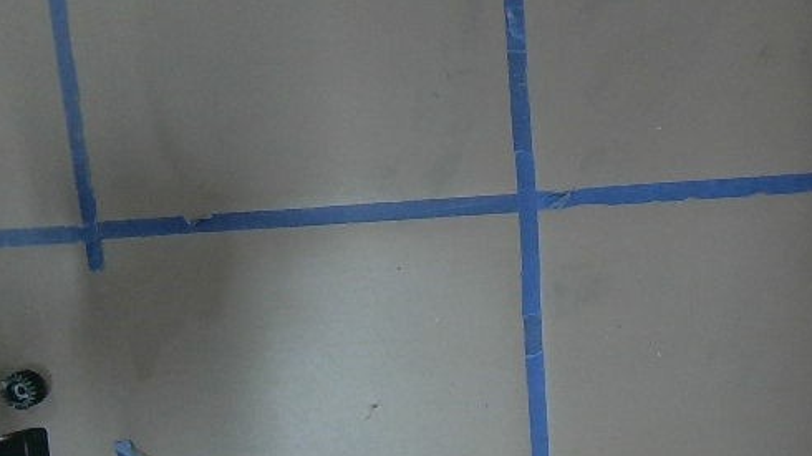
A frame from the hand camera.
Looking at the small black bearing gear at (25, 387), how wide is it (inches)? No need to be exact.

1in.

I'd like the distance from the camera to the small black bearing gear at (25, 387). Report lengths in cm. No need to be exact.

44cm.

